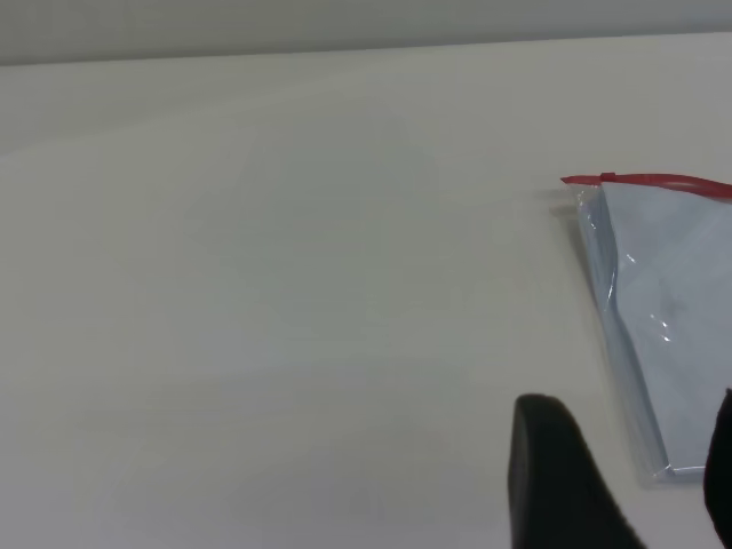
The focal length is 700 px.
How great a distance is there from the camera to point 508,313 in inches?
18.96

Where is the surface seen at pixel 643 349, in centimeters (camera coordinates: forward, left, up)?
(46.1, -17.6, -4.4)

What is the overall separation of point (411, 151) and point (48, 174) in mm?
293

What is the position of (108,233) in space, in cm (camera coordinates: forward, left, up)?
(52.5, 19.8, 3.7)

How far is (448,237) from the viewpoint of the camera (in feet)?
1.731

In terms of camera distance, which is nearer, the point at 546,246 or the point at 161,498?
the point at 161,498

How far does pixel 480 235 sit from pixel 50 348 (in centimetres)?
30.9

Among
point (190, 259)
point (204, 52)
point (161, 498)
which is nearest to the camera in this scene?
point (161, 498)

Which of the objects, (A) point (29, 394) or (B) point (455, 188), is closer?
(A) point (29, 394)

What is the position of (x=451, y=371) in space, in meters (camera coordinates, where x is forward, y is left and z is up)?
(0.451, -0.050, -0.057)

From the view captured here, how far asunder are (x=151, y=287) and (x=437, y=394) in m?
0.213

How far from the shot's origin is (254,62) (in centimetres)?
67.3

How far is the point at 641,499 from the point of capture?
1.306 ft

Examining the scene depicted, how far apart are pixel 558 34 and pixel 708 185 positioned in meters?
0.252

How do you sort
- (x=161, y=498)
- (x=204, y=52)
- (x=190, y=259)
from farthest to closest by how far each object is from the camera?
1. (x=204, y=52)
2. (x=190, y=259)
3. (x=161, y=498)

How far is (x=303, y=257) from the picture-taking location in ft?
1.681

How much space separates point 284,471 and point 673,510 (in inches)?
8.62

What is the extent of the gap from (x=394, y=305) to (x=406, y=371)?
0.177 feet

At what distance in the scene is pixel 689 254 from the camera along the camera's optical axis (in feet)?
1.645

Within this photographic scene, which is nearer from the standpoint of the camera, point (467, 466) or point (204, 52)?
point (467, 466)

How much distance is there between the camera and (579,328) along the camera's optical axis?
474 millimetres

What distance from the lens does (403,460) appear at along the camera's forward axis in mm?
411

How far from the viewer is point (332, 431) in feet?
1.383
